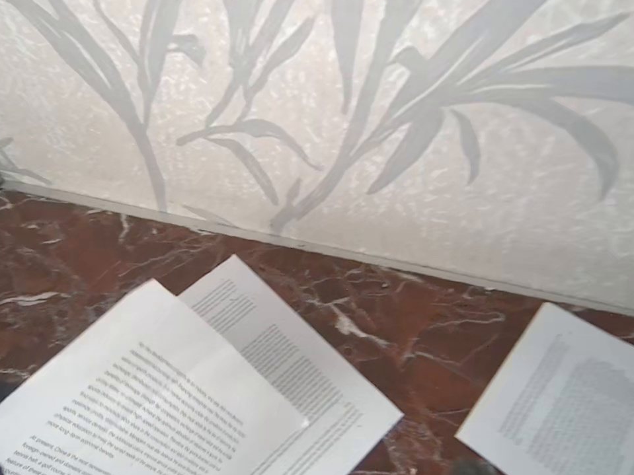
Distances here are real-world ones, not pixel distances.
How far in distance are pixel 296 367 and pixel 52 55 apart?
1.721 feet

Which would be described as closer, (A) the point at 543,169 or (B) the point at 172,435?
(B) the point at 172,435

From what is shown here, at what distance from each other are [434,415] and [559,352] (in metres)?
0.165

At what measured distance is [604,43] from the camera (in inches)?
17.70

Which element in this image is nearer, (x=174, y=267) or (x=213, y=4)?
(x=213, y=4)

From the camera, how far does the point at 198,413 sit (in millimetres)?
241

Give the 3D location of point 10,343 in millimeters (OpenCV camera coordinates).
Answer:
(-425, 140, 550)

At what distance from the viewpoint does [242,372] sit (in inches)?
10.11

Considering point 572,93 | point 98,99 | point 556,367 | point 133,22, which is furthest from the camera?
point 98,99

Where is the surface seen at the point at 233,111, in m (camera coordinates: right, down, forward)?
(-0.114, -0.155, 0.577)

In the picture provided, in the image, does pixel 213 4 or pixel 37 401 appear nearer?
pixel 37 401

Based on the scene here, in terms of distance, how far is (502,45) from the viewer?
1.526 ft

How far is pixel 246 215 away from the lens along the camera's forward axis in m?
0.698

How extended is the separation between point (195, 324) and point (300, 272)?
398mm

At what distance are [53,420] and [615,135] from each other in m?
0.541

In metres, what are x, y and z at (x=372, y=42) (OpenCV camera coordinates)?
(0.052, -0.190, 0.483)

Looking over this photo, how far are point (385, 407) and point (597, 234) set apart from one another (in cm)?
30.2

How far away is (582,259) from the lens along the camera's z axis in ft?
2.009

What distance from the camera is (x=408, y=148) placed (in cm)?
56.1

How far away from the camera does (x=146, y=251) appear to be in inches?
26.06

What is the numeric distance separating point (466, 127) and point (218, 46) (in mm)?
293

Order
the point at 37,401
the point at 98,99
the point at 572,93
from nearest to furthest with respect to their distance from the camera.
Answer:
1. the point at 37,401
2. the point at 572,93
3. the point at 98,99

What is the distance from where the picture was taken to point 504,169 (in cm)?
55.4
